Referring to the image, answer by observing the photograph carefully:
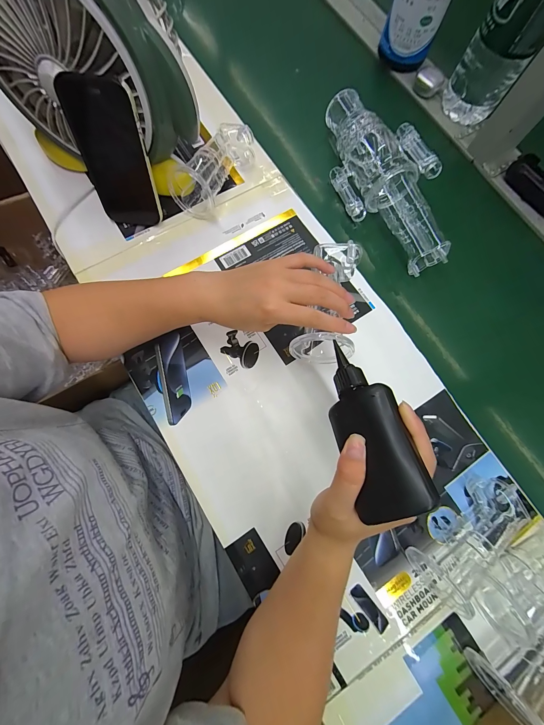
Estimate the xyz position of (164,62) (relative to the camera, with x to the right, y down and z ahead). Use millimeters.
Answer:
(-113, -318, 303)

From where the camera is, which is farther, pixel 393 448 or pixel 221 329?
pixel 221 329

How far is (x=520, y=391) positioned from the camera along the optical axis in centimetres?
56.7

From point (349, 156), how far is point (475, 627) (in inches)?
24.68

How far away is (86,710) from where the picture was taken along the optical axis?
17.4 centimetres

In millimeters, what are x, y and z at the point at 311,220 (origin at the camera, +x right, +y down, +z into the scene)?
(60, -215, 434)

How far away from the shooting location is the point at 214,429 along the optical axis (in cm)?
35.4

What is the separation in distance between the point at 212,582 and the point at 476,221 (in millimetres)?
764

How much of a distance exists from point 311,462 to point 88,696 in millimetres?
244

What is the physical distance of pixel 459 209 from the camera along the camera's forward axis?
0.552 m

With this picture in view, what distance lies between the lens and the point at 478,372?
62.0cm

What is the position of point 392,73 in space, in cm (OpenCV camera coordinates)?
(21.4, -51.4, 50.8)

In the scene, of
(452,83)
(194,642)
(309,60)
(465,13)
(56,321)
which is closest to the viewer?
(56,321)

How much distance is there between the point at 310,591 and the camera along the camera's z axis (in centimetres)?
24.1

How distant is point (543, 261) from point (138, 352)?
27.42 inches

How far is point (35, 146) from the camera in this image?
1.418ft

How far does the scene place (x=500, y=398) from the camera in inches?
23.13

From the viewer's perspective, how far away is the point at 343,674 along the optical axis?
1.002 feet

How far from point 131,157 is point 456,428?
677 mm

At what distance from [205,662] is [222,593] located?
77 mm

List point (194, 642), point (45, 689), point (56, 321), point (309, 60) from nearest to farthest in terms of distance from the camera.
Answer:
point (45, 689) → point (56, 321) → point (194, 642) → point (309, 60)

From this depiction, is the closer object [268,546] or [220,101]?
[268,546]

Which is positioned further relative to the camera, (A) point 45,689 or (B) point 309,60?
(B) point 309,60
